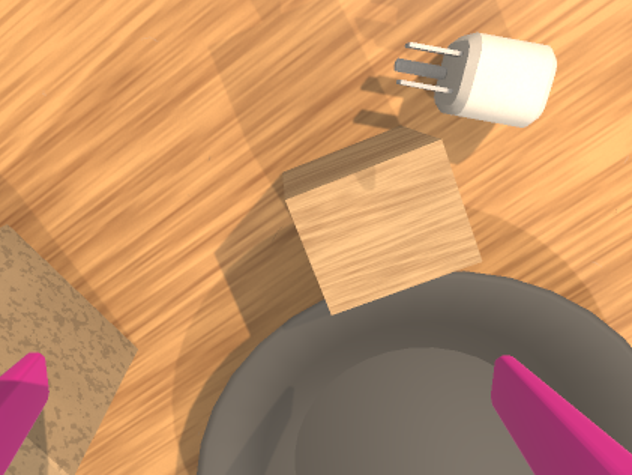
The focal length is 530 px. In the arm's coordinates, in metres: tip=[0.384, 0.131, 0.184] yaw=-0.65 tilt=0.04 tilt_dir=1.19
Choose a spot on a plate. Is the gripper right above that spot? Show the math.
Plate: pixel (428, 385)
Where the gripper would land: (269, 251)
Error right in the picture ≈ 0.070 m
Error up in the picture ≈ -0.060 m
Picture right, in the arm's axes = (cos(yaw), sin(yaw)) = (cos(-0.65), sin(-0.65)) = (0.796, -0.605)
Picture up, in the arm's axes = (-sin(yaw), cos(yaw)) = (0.605, 0.796)
Move = error right × picture right + error up × picture up = 0.070 × (0.796, -0.605) + (-0.060) × (0.605, 0.796) = (0.019, -0.090) m
Goal = tip + move = (0.384, 0.131) + (0.019, -0.090) = (0.403, 0.041) m
Distance to move = √(0.019² + (-0.090)²) = 0.092 m
Lined up (within 0.02 m)? 0.092 ≥ 0.02, so no
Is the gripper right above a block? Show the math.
Block: pixel (380, 217)
Where the gripper would land: (269, 251)
Error right in the picture ≈ 0.035 m
Error up in the picture ≈ 0.028 m
Picture right, in the arm's axes = (cos(yaw), sin(yaw)) = (cos(-0.65), sin(-0.65)) = (0.796, -0.605)
Picture up, in the arm's axes = (-sin(yaw), cos(yaw)) = (0.605, 0.796)
Move = error right × picture right + error up × picture up = 0.035 × (0.796, -0.605) + 0.028 × (0.605, 0.796) = (0.045, 0.001) m
Goal = tip + move = (0.384, 0.131) + (0.045, 0.001) = (0.429, 0.132) m
Distance to move = √(0.045² + 0.001²) = 0.045 m
Lined up (within 0.02 m)? 0.045 ≥ 0.02, so no
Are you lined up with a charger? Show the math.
Charger: pixel (487, 78)
Where the gripper would land: (269, 251)
Error right in the picture ≈ 0.072 m
Error up in the picture ≈ 0.069 m
Picture right, in the arm's axes = (cos(yaw), sin(yaw)) = (cos(-0.65), sin(-0.65)) = (0.796, -0.605)
Picture up, in the arm's axes = (-sin(yaw), cos(yaw)) = (0.605, 0.796)
Move = error right × picture right + error up × picture up = 0.072 × (0.796, -0.605) + 0.069 × (0.605, 0.796) = (0.099, 0.011) m
Goal = tip + move = (0.384, 0.131) + (0.099, 0.011) = (0.483, 0.142) m
Distance to move = √(0.099² + 0.011²) = 0.100 m
Lined up (within 0.02 m)? 0.100 ≥ 0.02, so no
